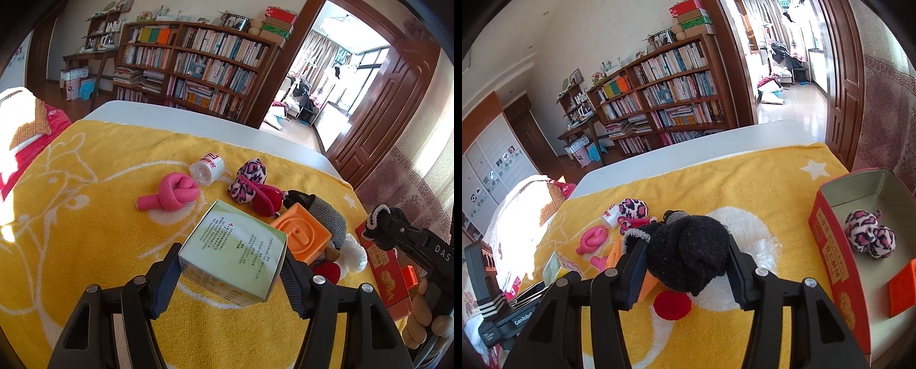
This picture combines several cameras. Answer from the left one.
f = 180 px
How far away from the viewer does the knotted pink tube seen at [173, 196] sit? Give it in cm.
18.3 cm
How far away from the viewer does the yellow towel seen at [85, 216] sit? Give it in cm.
14.4 cm
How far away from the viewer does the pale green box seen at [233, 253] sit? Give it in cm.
8.8 cm
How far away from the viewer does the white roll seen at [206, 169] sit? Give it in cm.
22.6 cm
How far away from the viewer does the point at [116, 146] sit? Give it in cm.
24.2 cm
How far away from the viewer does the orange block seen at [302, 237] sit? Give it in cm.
15.6 cm
